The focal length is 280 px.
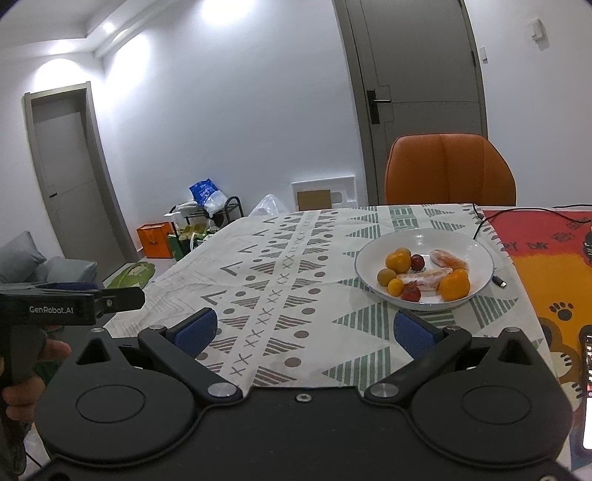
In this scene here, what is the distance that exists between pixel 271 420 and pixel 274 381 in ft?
0.816

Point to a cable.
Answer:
[477,230]

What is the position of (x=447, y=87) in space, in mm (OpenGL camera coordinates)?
(906, 997, -1375)

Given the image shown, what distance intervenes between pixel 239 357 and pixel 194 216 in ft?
6.837

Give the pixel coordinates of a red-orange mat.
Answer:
(555, 259)

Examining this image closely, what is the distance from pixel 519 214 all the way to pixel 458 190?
1.087 feet

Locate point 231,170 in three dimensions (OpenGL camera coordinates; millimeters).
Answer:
(-569, 574, -2047)

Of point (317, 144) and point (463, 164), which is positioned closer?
point (463, 164)

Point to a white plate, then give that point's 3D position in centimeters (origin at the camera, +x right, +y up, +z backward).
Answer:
(477, 248), at (26.4, -0.6, -36.1)

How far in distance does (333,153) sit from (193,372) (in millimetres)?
1861

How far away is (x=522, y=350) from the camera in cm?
6.2

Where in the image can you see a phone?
[587,389]

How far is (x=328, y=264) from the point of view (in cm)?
46.9

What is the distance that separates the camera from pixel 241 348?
1.058 ft

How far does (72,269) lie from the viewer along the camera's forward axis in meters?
1.261

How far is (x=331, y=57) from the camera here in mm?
1488

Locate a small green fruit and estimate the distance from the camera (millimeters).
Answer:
(386,276), 371 millimeters

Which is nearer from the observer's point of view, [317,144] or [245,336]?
[245,336]

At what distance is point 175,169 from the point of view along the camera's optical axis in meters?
2.163

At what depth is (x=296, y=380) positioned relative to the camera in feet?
0.871

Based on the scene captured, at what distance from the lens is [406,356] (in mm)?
265

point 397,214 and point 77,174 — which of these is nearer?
point 397,214
